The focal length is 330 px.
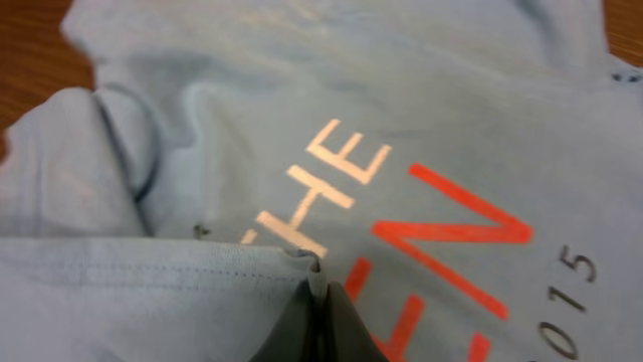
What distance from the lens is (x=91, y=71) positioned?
0.583 feet

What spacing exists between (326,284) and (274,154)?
0.202ft

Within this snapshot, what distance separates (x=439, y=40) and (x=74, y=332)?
0.676 feet

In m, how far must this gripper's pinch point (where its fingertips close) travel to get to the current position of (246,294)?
0.036

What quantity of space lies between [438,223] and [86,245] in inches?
5.37

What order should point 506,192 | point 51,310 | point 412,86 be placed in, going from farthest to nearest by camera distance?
point 412,86 → point 506,192 → point 51,310

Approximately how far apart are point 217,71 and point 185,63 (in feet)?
0.053

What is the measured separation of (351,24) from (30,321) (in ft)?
0.642

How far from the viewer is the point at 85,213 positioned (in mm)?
129

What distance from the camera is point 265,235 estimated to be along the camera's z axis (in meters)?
0.133

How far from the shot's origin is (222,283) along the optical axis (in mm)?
118

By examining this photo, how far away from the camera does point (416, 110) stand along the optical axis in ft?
0.521

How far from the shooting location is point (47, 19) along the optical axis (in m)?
0.196

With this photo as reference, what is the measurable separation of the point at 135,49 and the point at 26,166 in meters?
0.072

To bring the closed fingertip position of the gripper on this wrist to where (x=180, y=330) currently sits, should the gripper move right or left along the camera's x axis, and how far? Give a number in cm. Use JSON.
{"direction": "left", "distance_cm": 4.8}

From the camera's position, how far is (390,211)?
0.137 meters

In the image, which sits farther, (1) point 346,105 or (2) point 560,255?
(1) point 346,105

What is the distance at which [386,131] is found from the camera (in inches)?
6.09

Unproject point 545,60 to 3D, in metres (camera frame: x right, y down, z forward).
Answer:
(0.120, -0.063, 0.171)

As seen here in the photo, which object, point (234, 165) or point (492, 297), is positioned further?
point (234, 165)

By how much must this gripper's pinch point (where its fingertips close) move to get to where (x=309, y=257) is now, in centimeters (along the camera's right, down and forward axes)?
(-0.3, -0.4, 3.2)

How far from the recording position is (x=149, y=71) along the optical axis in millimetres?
156

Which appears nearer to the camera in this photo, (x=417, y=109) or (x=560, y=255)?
(x=560, y=255)

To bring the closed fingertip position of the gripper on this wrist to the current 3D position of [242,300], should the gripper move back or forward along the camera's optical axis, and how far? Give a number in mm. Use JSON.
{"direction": "forward", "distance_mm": 23}

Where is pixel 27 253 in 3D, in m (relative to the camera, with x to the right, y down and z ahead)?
(-0.110, 0.028, 0.122)

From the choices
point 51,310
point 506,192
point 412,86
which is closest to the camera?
point 51,310

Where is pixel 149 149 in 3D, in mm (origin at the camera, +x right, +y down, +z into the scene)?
(-74, -13, 142)
